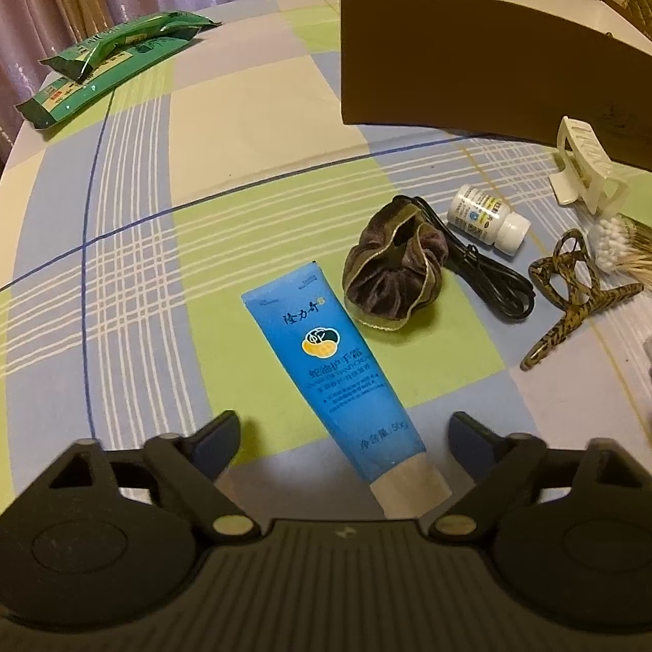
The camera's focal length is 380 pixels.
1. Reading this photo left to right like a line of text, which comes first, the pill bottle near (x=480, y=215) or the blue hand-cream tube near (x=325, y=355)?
the blue hand-cream tube
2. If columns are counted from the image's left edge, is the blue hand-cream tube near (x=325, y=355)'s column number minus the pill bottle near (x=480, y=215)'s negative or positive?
negative
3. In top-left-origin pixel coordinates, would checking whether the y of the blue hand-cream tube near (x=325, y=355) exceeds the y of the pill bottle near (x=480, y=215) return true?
yes
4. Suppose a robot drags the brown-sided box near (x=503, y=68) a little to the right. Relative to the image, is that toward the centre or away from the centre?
away from the centre
